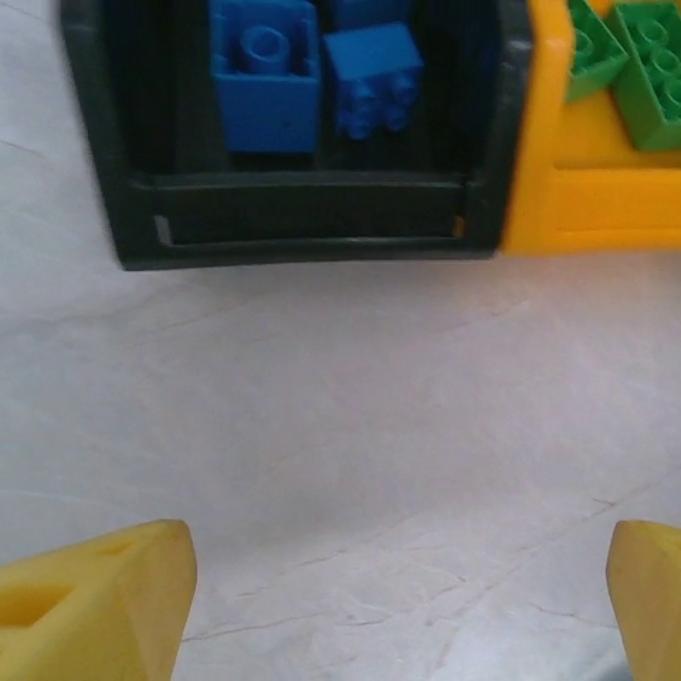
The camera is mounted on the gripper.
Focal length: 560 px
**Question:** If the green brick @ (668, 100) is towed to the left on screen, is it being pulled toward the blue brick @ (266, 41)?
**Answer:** Yes

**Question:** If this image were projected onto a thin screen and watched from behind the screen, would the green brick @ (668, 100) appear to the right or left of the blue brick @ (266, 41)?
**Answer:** Left

